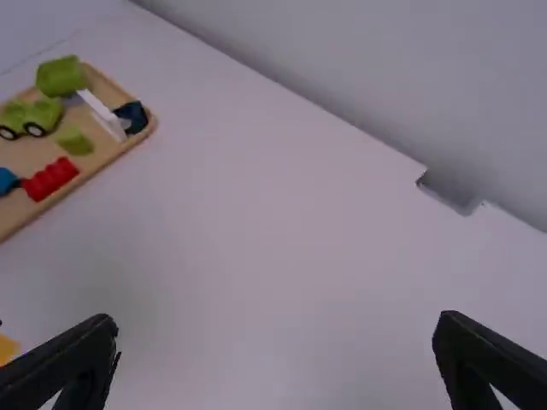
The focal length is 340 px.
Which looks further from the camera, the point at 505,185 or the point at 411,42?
the point at 505,185

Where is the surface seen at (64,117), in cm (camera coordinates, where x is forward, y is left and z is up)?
(52.8, 33.4, 14.6)

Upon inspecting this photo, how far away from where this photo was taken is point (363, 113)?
0.449 m

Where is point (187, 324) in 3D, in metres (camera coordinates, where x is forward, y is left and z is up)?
(0.327, 0.085, -0.113)

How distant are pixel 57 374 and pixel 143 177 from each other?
40.0 centimetres

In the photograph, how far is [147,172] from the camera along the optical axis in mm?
445

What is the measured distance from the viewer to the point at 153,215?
40.5cm

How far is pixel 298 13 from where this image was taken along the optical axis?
421mm

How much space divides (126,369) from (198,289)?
0.320 ft

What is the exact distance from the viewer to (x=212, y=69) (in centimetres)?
55.3

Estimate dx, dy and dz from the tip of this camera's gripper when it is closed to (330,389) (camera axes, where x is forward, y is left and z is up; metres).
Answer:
(0.186, -0.046, -0.117)

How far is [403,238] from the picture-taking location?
1.139 ft

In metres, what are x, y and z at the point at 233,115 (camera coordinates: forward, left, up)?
(0.484, 0.059, 0.135)

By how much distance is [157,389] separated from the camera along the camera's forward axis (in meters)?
0.299

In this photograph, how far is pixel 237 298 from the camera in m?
0.335

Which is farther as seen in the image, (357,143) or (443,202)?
(357,143)

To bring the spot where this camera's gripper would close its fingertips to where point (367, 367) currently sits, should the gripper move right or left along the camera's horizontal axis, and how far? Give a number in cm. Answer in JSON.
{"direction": "right", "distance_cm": 7.9}

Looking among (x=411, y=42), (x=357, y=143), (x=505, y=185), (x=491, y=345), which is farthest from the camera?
(x=357, y=143)

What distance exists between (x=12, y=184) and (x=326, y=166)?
424 mm

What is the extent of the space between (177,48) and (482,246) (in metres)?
0.573

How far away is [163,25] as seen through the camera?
65.7cm

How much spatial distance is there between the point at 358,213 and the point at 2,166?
0.506m

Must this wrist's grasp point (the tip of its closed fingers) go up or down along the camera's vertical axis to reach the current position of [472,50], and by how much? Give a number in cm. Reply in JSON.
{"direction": "up", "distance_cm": 17.6}

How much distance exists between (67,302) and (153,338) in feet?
0.371

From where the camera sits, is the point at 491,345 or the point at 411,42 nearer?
the point at 491,345

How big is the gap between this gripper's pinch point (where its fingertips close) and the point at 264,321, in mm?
236

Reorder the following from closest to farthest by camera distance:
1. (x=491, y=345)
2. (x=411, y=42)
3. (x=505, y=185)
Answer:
(x=491, y=345)
(x=411, y=42)
(x=505, y=185)
